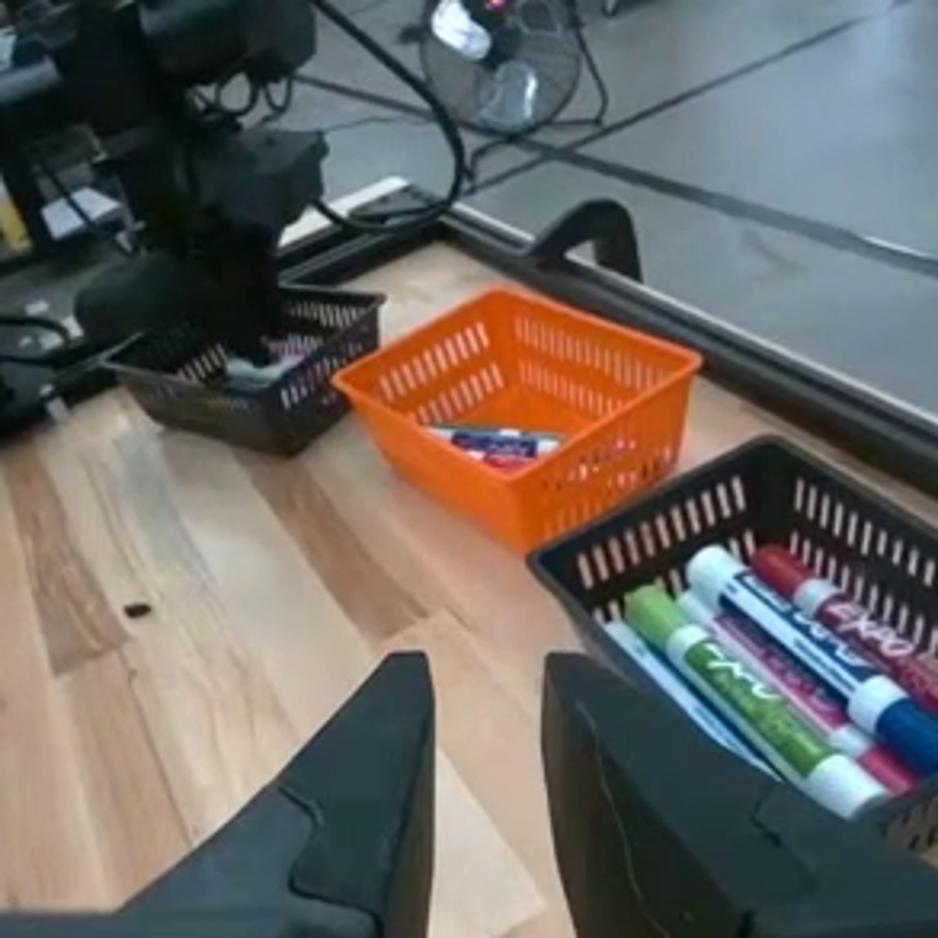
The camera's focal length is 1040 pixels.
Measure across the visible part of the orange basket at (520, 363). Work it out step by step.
Actual size ≈ 13.5 cm
Edge pixels: (403, 476), (658, 343)
Size in pixels = √((658 − 403)² + (476 − 343)²) = 288 px
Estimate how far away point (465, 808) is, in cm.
36.1
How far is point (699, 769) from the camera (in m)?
0.077
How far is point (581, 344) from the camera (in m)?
0.517
